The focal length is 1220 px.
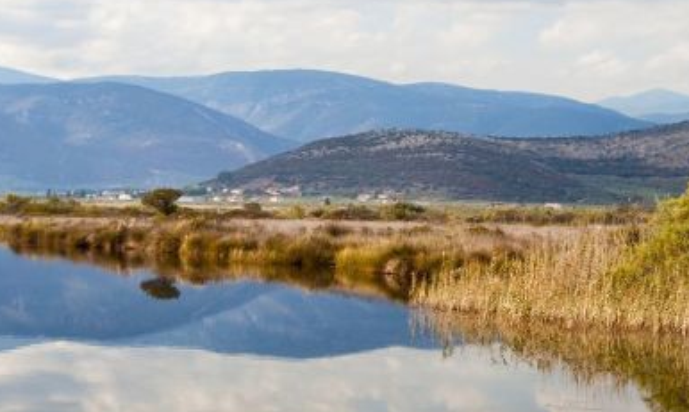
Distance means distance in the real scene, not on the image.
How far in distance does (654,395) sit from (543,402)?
5.78 feet

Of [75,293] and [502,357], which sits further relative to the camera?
[75,293]

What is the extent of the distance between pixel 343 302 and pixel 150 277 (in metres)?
10.3

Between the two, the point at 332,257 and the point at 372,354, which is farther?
the point at 332,257

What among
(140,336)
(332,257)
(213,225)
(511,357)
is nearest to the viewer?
(511,357)

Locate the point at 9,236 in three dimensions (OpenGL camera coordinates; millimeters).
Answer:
(-16503, -1500, -59248)

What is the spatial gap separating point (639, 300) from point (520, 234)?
21270 millimetres

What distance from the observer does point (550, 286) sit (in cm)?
2549

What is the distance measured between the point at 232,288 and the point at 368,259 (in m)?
5.86

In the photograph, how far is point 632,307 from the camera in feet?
77.0

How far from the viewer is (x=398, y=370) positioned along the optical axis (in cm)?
2058

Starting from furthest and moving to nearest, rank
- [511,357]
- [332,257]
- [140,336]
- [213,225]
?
[213,225], [332,257], [140,336], [511,357]

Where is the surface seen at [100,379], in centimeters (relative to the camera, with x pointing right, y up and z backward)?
(-403, -286, -1991)

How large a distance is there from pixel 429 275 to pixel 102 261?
16123 millimetres

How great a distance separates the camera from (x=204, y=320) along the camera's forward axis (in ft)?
94.1

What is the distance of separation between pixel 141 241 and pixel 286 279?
15125mm

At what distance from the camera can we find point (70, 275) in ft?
130

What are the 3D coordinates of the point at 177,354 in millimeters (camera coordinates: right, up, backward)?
(-3192, -2833, -23121)

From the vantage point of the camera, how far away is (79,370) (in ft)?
68.4

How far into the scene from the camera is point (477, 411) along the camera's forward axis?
16784 mm

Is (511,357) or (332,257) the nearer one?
(511,357)

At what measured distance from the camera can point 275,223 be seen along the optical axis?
5840 centimetres

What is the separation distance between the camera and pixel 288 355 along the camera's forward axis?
75.1 feet
